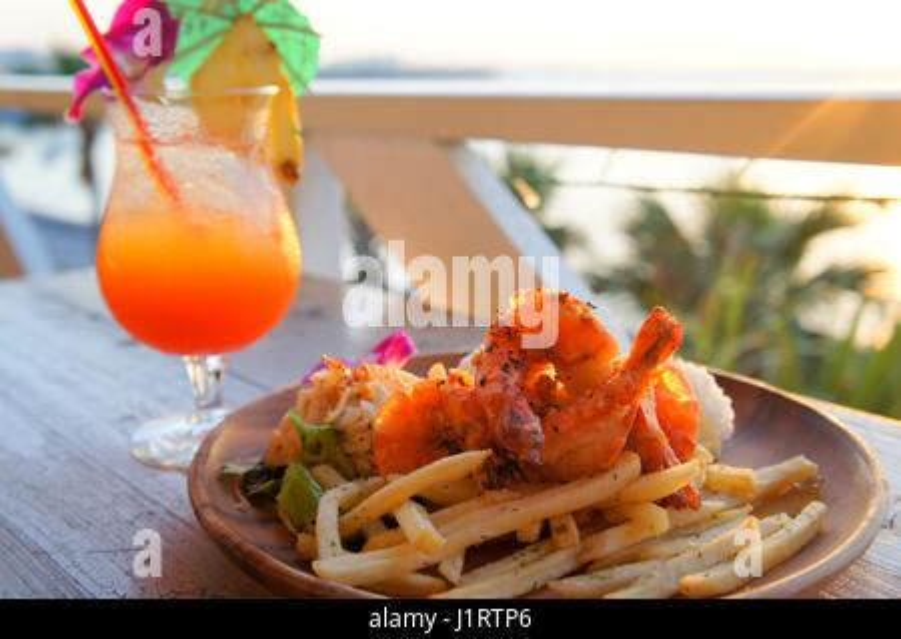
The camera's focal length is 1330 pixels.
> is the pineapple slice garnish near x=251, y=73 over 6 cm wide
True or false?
False.
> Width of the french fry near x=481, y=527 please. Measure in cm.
Close to 1.0 cm.
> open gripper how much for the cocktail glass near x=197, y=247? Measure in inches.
Looks like 3.5 in.
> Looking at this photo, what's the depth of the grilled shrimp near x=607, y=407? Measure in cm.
I'd say 48.0 cm.
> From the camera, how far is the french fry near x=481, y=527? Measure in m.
It's about 0.470 m away.
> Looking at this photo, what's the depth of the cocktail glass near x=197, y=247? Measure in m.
About 0.603 m from the camera.
